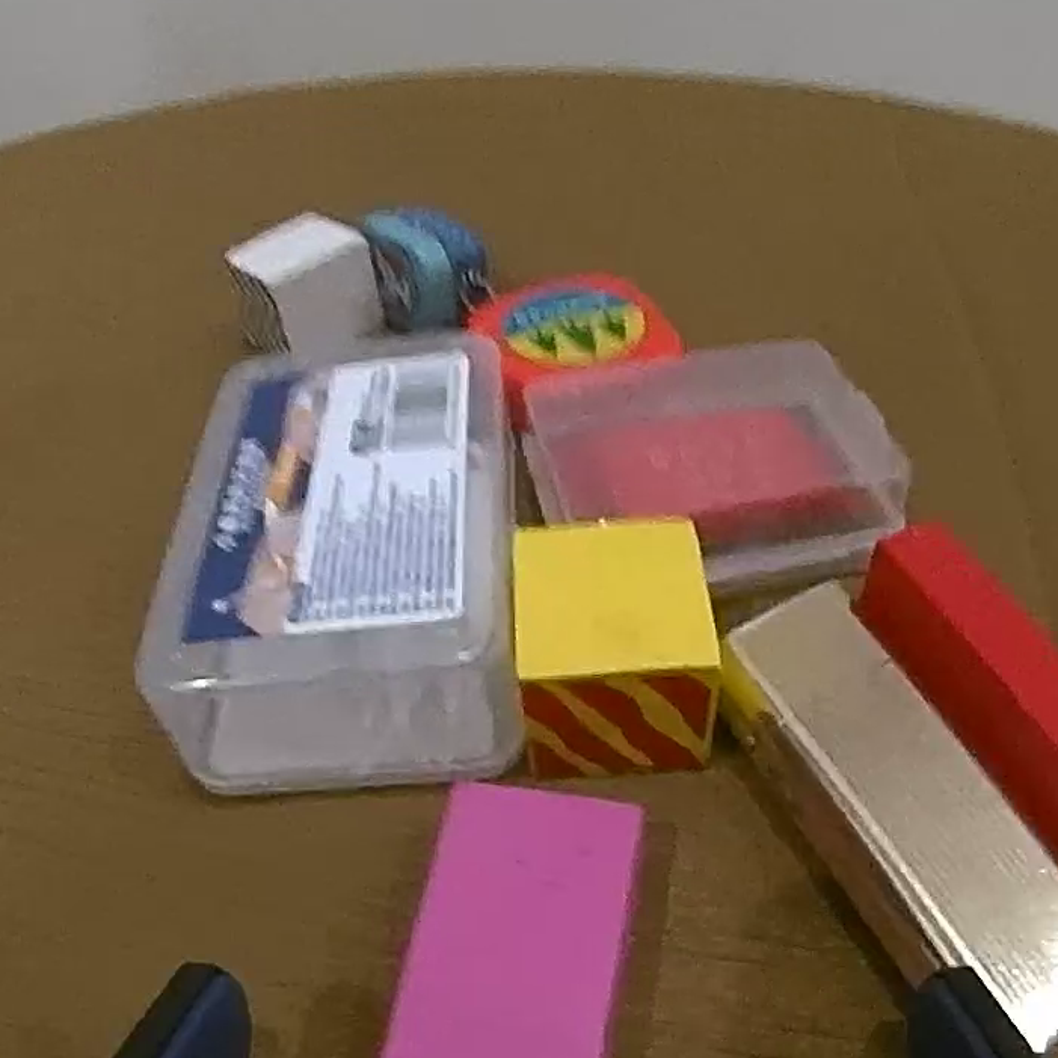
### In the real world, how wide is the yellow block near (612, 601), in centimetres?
2.9 cm or so.

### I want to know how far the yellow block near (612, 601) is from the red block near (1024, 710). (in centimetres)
~6.3 cm

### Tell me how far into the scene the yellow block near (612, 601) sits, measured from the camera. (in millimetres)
I'd say 136 mm.

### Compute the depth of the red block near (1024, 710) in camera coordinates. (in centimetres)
It's about 12.5 cm away.

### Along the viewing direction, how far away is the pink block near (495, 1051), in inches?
Roughly 4.4 in.

